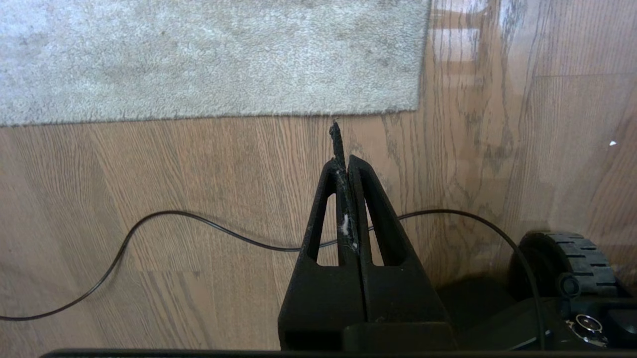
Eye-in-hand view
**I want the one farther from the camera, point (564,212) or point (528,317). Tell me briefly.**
Point (564,212) is further.

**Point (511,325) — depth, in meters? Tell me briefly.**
0.351 meters, roughly.

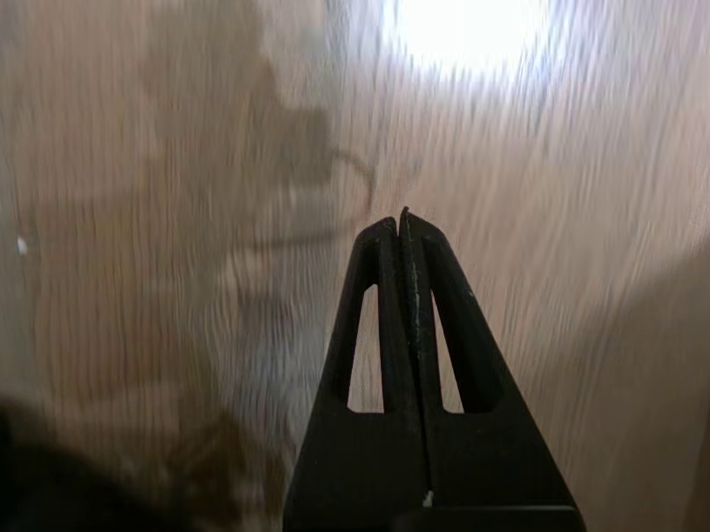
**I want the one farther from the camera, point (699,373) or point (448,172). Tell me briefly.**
Point (699,373) is further.

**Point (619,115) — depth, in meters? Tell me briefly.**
0.443 meters, roughly.

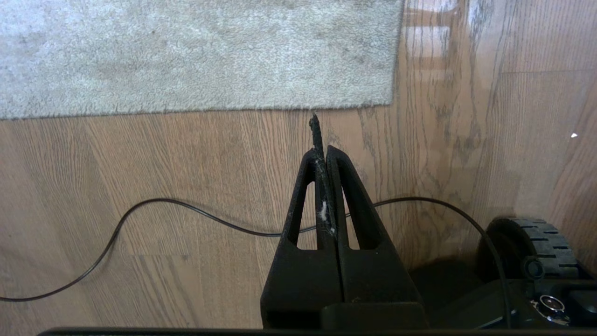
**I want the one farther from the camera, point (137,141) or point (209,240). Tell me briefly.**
Point (209,240) is further.

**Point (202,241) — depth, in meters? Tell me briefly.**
0.578 meters, roughly.

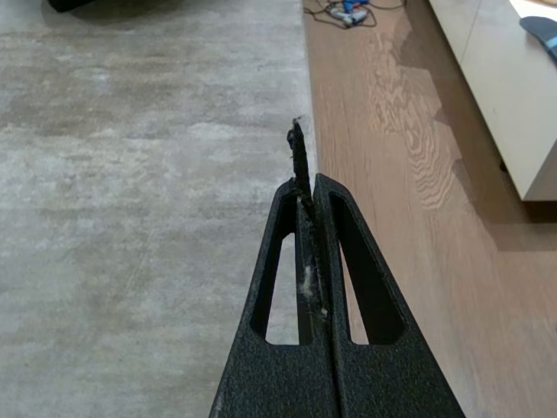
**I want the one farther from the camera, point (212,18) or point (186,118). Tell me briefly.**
Point (212,18) is further.

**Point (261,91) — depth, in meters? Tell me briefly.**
1.668 meters, roughly.

